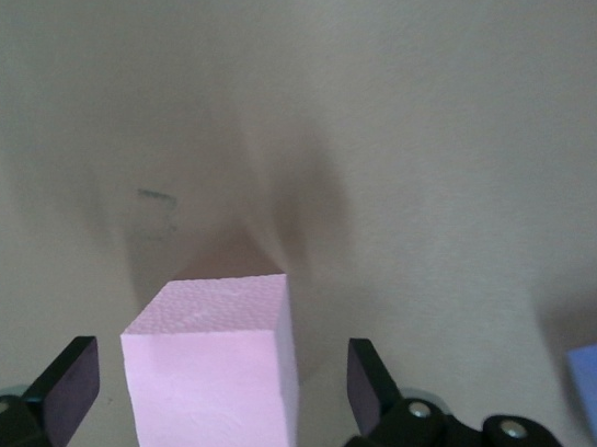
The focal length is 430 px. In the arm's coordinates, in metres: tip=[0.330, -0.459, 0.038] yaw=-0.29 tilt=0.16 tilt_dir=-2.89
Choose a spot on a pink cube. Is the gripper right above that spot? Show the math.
Pink cube: pixel (214, 373)
Spot straight below the gripper: (223, 362)
Offset right in the picture ≈ 0.000 m
Offset up in the picture ≈ 0.005 m, after correcting for the viewing angle (in raw pixels, the point is below the landing spot)
Picture right, in the arm's axes = (cos(yaw), sin(yaw)) = (cos(-0.29), sin(-0.29)) = (0.958, -0.286)
Picture up, in the arm's axes = (-sin(yaw), cos(yaw)) = (0.286, 0.958)
Move = offset right × picture right + offset up × picture up = 0.000 × (0.958, -0.286) + 0.005 × (0.286, 0.958) = (0.001, 0.005) m
Target = tip + move = (0.330, -0.459) + (0.001, 0.005) = (0.331, -0.454) m
Length of the move = √(0.001² + 0.005²) = 0.005 m
Lined up (within 0.02 m)? 0.005 < 0.02, so yes
